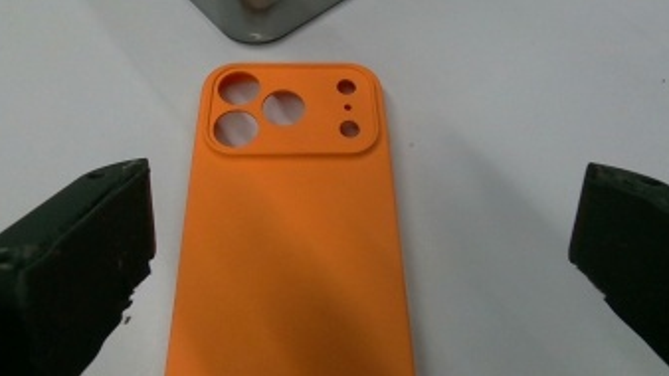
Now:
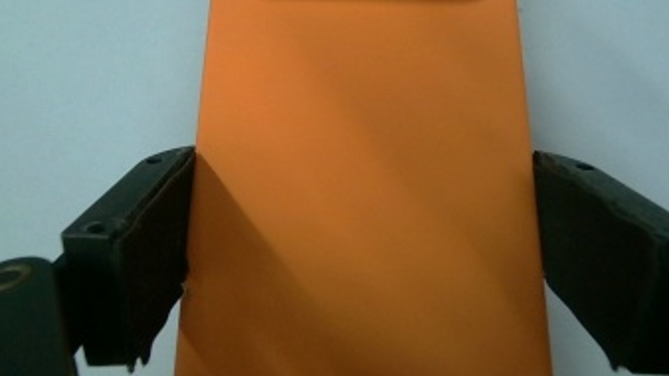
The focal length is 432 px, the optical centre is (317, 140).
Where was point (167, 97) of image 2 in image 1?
hidden
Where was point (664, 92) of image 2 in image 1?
[521, 207]
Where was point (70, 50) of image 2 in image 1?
[30, 176]
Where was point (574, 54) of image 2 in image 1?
[454, 178]
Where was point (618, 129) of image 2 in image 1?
[490, 238]
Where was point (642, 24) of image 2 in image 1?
[502, 154]
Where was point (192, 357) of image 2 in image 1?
out of view
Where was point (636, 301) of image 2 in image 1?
on the gripper
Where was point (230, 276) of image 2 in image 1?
out of view
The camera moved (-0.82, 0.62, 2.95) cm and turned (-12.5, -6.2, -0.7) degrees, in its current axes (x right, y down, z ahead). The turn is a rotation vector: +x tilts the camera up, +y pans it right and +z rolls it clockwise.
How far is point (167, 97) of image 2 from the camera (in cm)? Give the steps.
In image 1: hidden, so can't triangulate
Depth ≈ 13.9 cm
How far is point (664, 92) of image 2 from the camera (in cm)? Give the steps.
In image 1: (521, 207)
Lens distortion: small
Corrected for the turn = (521, 207) rotated by (12.5, 6.2, 0.7) degrees = (579, 116)
Shift in x = 579 - 664 = -85 px
Pixels from centre = 579 - 317 = 262 px
Depth = (focal length * move right - pixels from centre * move ahead) / shift = (432 * (-0.82) - 262 * 2.95) / (-85) = (-354.24 - 772.9) / (-85) = -1127.14 / (-85) = 13.3 cm
